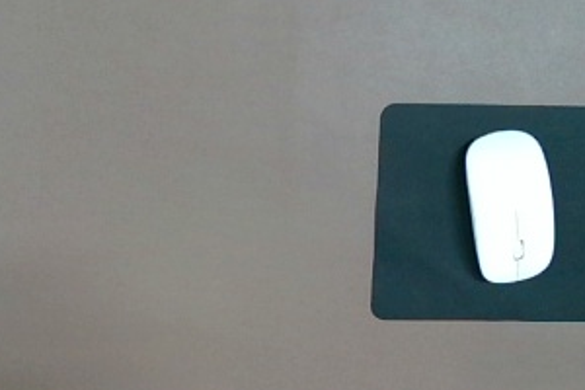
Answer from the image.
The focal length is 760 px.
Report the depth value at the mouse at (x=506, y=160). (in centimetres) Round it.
54 centimetres
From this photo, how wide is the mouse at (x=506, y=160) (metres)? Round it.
0.06 metres
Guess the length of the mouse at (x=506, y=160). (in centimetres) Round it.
11 centimetres
